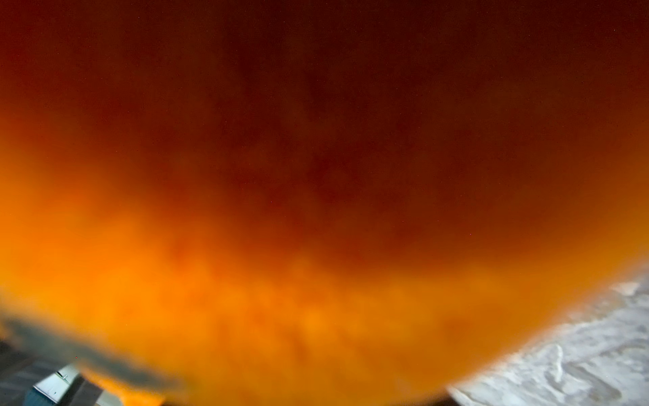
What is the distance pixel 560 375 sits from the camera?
100 mm

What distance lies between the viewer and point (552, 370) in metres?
0.100

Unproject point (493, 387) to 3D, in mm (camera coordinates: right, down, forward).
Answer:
(92, 89, 116)

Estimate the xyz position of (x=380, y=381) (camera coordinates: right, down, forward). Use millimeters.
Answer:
(19, 46, 63)

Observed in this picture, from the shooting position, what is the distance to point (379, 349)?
0.201ft

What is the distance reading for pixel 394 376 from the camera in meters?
0.062

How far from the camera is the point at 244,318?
60mm

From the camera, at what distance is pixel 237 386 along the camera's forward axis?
6.2 centimetres

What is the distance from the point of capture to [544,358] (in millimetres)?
99

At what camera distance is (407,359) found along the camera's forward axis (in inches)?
2.45

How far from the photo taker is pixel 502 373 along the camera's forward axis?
0.110 metres

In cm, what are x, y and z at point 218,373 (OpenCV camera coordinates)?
(-2.6, 4.5, 6.3)
